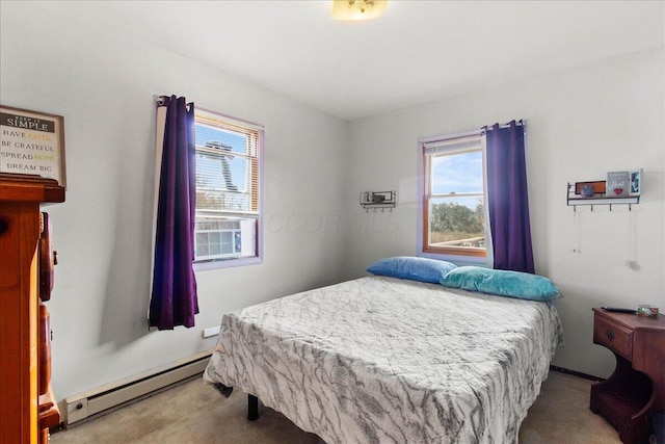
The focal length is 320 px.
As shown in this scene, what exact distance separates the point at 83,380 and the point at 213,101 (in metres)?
2.24

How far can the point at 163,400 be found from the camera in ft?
7.25

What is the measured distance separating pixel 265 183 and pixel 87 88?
1.51 meters

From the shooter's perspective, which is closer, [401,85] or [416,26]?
[416,26]

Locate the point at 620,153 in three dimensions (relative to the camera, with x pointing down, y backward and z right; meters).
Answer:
(-0.53, -2.44, 2.21)

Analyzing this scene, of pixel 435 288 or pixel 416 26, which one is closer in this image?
pixel 416 26

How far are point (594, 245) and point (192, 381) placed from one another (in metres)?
3.35

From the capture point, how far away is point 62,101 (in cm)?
197

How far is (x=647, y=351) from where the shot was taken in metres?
1.79

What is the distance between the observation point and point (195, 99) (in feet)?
8.55

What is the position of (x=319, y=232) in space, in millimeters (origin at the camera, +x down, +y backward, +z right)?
(123, -3770, -154)

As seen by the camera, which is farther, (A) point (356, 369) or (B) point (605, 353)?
(B) point (605, 353)

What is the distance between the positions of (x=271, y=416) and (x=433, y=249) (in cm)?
226

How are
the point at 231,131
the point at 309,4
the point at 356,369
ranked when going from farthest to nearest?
1. the point at 231,131
2. the point at 309,4
3. the point at 356,369

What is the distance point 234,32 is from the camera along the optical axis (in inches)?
86.1

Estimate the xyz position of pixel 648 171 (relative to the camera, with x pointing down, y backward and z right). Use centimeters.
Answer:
(-37, -233, 231)

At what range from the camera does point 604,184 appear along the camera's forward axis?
2484 mm

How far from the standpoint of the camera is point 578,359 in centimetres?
260

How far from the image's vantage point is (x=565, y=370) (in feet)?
8.70

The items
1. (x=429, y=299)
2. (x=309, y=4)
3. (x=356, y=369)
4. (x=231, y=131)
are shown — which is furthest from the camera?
(x=231, y=131)

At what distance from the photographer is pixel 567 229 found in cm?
266

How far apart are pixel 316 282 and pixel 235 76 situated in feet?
7.57

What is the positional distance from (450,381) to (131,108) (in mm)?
2574
